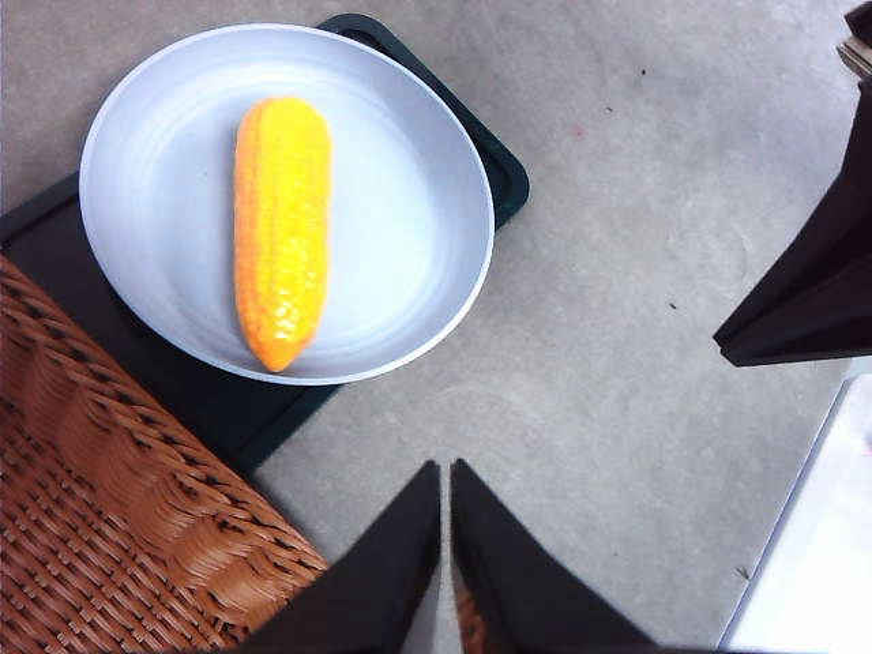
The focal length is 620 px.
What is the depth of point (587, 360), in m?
0.377
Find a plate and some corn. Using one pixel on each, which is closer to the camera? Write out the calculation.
Plate: at (410, 203), depth ≈ 36.7 cm
Corn: at (282, 139), depth ≈ 30.4 cm
Compare the depths: 30.4 < 36.7
Answer: corn
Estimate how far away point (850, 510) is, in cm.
39.6
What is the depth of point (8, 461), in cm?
26.4
